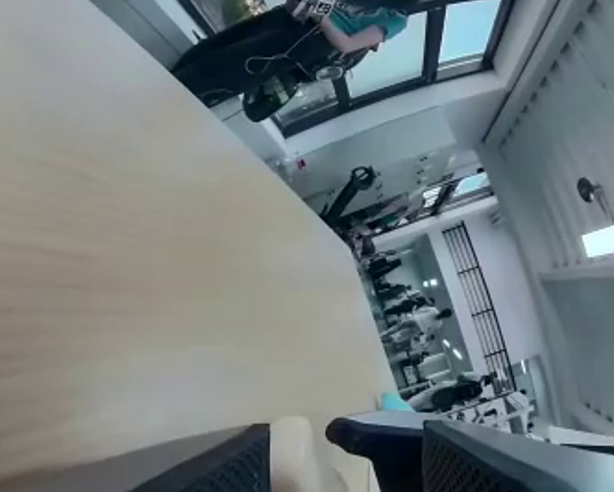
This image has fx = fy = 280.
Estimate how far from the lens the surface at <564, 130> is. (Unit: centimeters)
I'd estimate 183.3 centimeters.
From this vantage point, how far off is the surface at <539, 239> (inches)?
105.6 inches from the camera.
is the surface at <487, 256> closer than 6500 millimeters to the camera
Yes.
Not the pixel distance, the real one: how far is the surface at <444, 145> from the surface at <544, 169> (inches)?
Somewhere around 50.7 inches.
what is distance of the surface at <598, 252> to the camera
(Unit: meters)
I'd estimate 1.459 meters.
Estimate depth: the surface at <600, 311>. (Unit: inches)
71.1 inches from the camera.
